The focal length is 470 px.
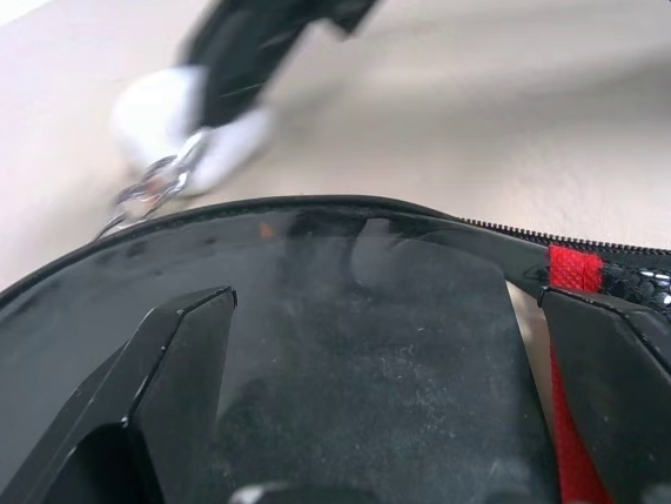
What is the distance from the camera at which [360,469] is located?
9.9 centimetres

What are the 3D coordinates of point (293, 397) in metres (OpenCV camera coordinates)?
(-0.010, 0.035, 0.112)

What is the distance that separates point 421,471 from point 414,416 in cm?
1.2

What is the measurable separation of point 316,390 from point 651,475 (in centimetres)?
7.0

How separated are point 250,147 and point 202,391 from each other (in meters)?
0.135

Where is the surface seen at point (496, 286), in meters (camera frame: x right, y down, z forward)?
(0.044, 0.009, 0.126)

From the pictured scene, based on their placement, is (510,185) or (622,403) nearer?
(622,403)

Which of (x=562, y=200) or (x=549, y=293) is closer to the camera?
(x=549, y=293)

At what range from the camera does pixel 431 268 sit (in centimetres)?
13.3

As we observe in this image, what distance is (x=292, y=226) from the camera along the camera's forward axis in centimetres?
15.0

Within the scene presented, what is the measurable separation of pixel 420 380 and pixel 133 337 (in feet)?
0.218

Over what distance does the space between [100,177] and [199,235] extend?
0.081 meters

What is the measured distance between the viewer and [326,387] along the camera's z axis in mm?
113

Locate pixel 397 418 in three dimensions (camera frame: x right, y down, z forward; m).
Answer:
(0.014, 0.038, 0.105)

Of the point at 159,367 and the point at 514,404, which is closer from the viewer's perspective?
the point at 159,367

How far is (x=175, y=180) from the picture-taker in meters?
0.181

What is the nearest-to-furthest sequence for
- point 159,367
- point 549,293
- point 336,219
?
point 159,367 → point 549,293 → point 336,219

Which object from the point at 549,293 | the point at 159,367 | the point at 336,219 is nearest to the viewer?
the point at 159,367

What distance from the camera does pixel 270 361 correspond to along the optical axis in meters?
0.120

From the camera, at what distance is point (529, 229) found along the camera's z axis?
0.155m

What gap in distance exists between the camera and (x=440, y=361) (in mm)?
113

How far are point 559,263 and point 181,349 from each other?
0.096m

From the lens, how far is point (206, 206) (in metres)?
0.164
